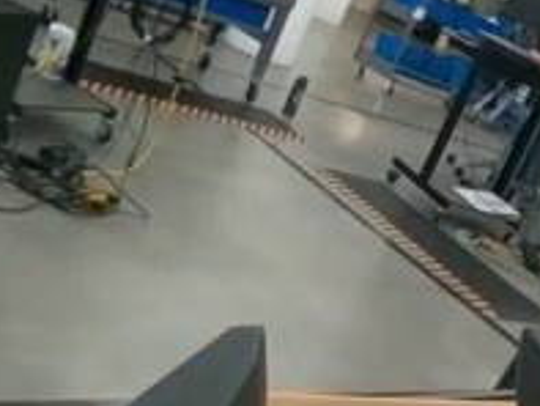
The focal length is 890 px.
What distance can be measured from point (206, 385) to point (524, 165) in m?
4.992

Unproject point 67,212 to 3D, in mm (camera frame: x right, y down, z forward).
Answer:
(-635, 31, 2837)

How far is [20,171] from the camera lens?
9.756 feet

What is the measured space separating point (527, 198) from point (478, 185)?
0.299 meters

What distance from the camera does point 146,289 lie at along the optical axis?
2569 millimetres

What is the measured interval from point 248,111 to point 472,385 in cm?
250.1

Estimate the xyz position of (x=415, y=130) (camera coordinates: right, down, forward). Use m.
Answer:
(0.956, -0.473, 5.765)

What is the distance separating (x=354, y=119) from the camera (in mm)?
5720

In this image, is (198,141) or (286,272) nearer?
(286,272)

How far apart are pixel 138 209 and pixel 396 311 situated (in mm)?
973

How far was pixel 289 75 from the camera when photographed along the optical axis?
559.5cm

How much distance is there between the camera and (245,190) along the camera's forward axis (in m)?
3.741

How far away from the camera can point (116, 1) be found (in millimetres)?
3999

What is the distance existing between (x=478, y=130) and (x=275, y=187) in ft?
6.649

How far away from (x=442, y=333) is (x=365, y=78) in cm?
301.2

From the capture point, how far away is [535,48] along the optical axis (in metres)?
4.497

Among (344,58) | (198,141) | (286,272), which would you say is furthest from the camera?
(344,58)

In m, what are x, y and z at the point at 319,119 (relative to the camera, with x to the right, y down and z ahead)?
(0.310, -0.510, 5.429)

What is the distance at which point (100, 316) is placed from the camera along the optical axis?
2326 millimetres

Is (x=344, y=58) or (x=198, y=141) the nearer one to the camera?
(x=198, y=141)

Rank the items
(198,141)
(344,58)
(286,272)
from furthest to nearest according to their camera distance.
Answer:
1. (344,58)
2. (198,141)
3. (286,272)

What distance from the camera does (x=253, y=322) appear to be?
264.5 cm
